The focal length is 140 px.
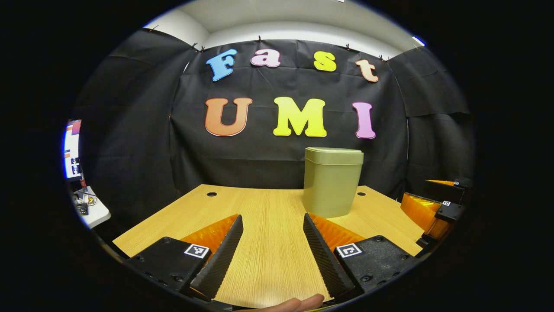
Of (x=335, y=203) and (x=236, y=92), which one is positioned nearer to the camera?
(x=335, y=203)

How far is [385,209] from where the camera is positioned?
0.427m

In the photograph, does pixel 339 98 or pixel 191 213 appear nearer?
pixel 191 213

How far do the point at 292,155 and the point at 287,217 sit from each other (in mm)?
433

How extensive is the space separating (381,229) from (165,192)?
3.700 ft

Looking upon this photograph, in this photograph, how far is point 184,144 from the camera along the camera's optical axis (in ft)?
2.373

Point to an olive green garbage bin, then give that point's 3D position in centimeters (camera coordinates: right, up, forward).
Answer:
[332,182], at (18.8, -9.0, 42.5)

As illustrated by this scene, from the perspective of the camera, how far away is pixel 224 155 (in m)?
0.757

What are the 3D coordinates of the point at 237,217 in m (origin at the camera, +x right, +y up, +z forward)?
(-0.040, -0.070, 0.128)

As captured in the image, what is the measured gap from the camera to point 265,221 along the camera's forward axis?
0.431m

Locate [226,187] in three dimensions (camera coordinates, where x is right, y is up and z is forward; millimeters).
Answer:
(-285, -192, 750)

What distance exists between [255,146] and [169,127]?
601 mm

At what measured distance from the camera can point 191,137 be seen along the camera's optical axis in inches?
28.07

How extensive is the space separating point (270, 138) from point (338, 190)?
19.72 inches

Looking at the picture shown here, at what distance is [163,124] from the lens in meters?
0.643

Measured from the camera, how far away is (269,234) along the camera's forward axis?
35.4cm

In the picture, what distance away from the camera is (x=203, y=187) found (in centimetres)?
70.6

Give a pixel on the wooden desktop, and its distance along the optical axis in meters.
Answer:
[268, 208], 0.536 meters
